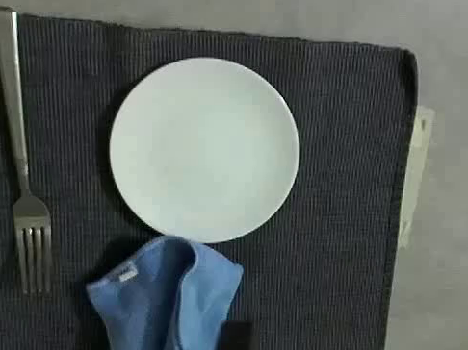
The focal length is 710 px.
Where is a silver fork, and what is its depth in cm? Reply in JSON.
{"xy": [12, 98], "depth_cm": 48.9}
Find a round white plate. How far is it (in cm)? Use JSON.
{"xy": [204, 149], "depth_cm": 53.0}
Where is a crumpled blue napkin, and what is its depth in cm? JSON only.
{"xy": [163, 314], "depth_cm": 55.9}
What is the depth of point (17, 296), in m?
0.550
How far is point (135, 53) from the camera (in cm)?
49.6
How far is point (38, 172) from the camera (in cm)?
51.5
